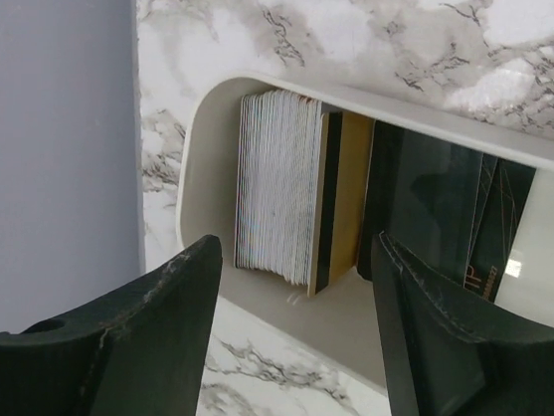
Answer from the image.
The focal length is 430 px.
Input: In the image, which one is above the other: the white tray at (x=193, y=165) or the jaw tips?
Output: the white tray at (x=193, y=165)
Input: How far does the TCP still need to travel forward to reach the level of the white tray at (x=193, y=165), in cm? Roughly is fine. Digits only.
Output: 5
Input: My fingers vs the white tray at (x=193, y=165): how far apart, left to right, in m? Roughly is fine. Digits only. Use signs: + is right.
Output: -0.05
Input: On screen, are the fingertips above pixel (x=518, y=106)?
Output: no
